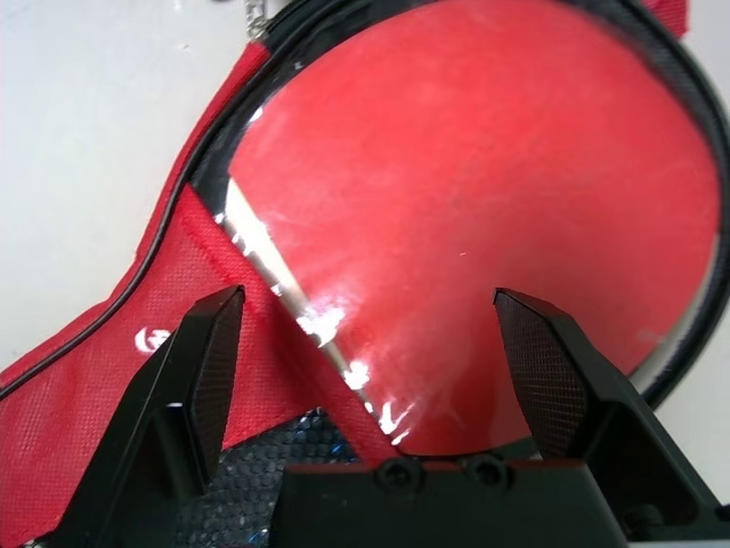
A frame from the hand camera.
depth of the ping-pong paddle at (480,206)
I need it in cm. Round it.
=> 16cm
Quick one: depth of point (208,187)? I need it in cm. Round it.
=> 16cm
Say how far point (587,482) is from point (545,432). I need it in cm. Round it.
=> 4cm
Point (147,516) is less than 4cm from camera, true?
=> No
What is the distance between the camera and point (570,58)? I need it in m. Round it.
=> 0.16m
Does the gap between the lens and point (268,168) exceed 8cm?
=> Yes
